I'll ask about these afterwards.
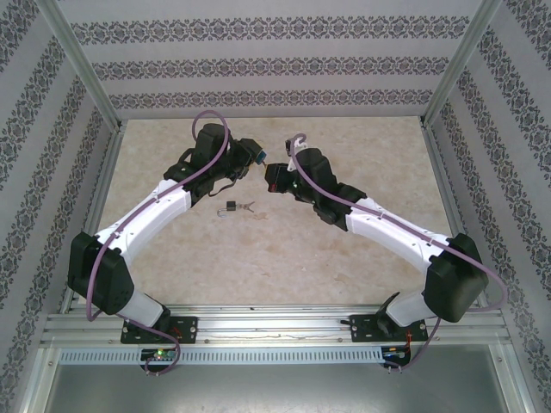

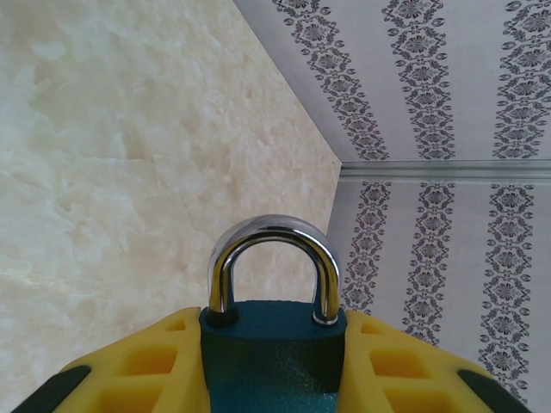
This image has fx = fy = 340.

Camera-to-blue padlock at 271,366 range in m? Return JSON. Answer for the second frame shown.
{"estimate_m": 0.076}
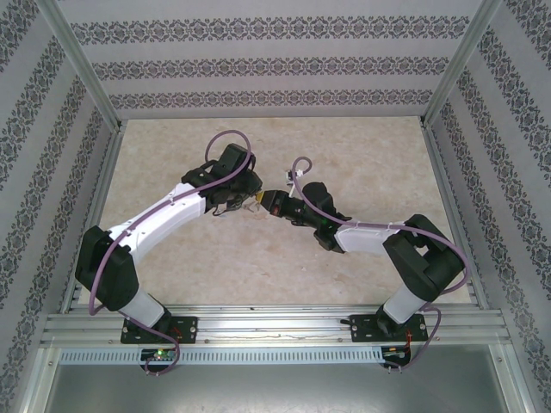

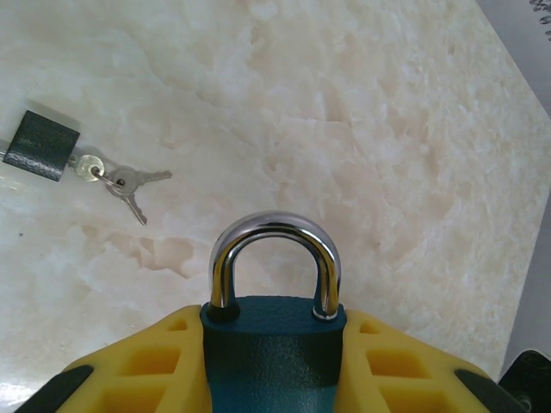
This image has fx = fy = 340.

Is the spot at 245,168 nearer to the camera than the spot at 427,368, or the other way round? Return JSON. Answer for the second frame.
{"estimate": "spot at 427,368"}
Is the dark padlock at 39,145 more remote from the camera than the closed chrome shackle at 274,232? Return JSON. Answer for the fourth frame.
{"estimate": true}
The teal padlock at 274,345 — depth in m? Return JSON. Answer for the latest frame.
{"estimate_m": 0.075}
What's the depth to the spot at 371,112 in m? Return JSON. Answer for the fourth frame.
{"estimate_m": 0.341}
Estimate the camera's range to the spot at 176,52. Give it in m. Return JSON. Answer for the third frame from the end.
{"estimate_m": 0.370}
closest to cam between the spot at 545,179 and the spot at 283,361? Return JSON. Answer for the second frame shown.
{"estimate": "spot at 283,361"}
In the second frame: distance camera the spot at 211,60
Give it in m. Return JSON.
{"estimate_m": 0.416}
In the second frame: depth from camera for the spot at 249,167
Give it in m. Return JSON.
{"estimate_m": 0.495}
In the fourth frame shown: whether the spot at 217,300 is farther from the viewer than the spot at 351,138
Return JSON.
{"estimate": false}
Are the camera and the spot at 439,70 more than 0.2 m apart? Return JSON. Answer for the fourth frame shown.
{"estimate": true}
